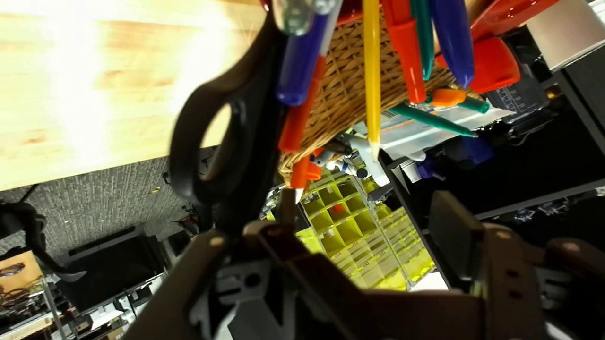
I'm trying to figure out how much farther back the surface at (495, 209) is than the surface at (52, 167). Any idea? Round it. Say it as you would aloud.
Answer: One hundred twenty centimetres
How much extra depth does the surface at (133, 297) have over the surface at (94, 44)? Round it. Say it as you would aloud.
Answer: Five hundred sixty-three centimetres
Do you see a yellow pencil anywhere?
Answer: Yes
